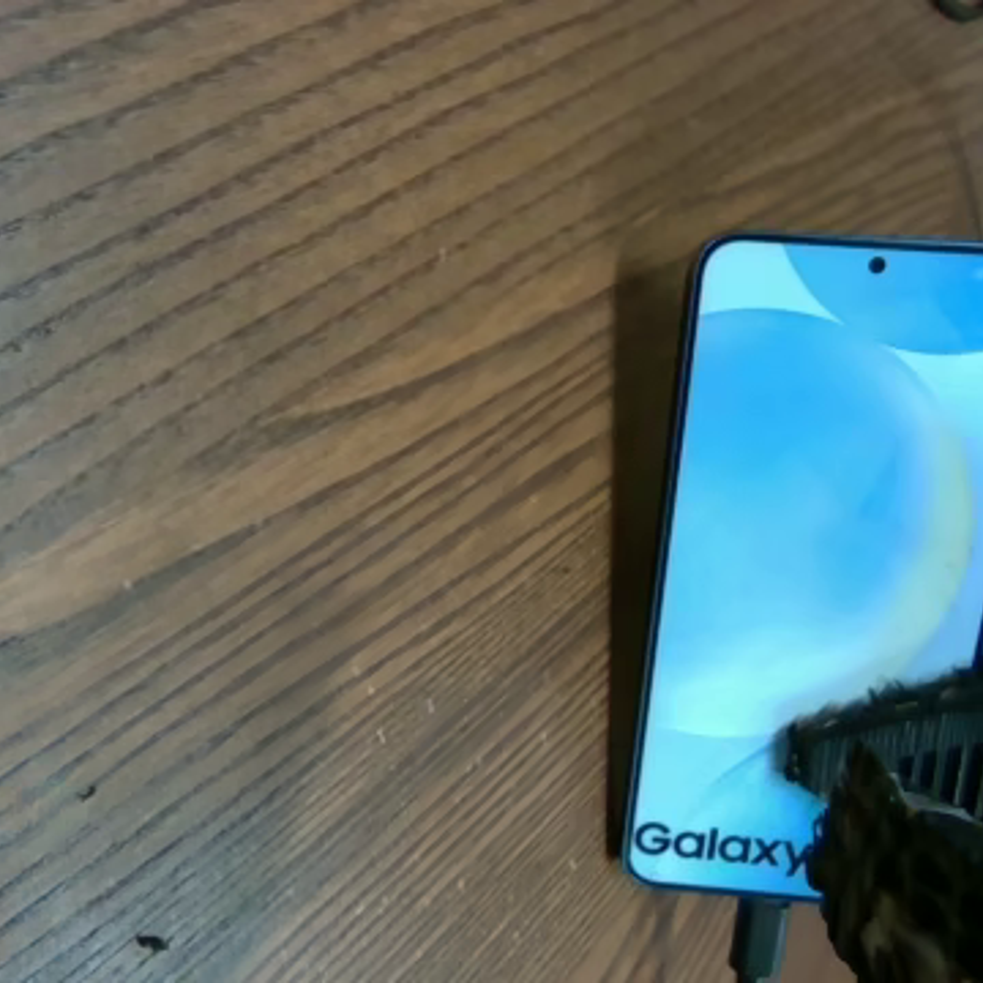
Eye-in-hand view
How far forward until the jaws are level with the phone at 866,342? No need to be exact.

To be level with the phone at 866,342, the gripper must still advance 4 inches.

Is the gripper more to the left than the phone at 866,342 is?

Yes.

